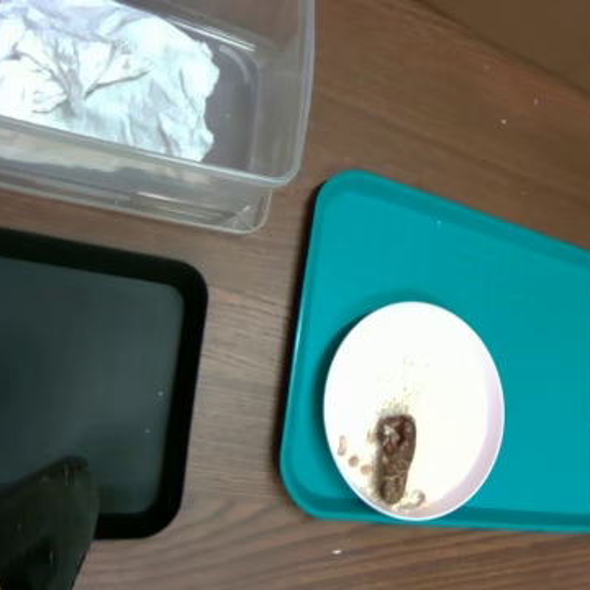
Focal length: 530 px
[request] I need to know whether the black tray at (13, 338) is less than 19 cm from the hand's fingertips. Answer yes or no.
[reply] no
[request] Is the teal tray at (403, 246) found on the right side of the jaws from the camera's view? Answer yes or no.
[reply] yes
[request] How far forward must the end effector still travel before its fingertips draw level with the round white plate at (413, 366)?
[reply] 33.5 cm
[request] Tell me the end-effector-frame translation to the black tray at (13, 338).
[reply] left: 22.8 cm, then down: 11.0 cm, then forward: 23.6 cm
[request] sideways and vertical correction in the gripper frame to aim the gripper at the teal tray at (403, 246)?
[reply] right: 4.9 cm, then down: 11.1 cm
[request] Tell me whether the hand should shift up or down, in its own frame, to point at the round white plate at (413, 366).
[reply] down
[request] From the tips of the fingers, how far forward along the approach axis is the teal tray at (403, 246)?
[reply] 41.1 cm
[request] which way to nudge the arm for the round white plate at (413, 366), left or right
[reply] right
